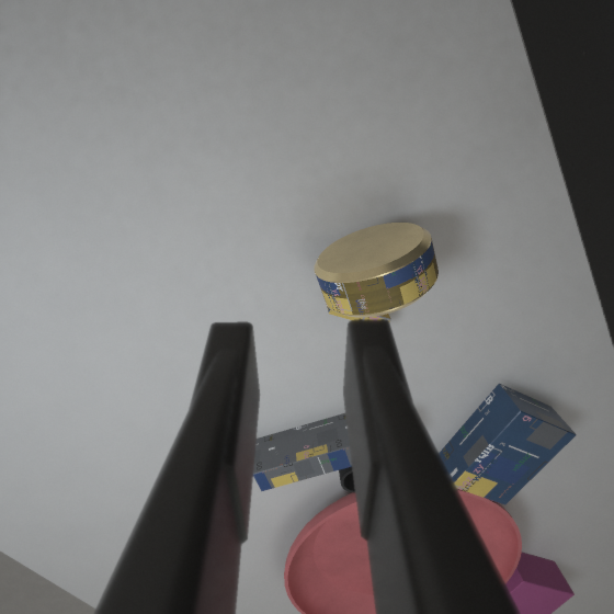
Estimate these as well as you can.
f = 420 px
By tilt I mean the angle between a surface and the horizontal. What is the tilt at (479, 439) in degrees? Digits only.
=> 90
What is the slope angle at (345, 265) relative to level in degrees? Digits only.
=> 90
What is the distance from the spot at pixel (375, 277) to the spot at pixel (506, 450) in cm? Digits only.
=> 26
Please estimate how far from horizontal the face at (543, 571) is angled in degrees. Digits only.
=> 90
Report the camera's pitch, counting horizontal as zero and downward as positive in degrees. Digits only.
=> 63
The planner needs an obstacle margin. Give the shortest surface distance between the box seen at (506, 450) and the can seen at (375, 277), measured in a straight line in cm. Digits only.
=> 17
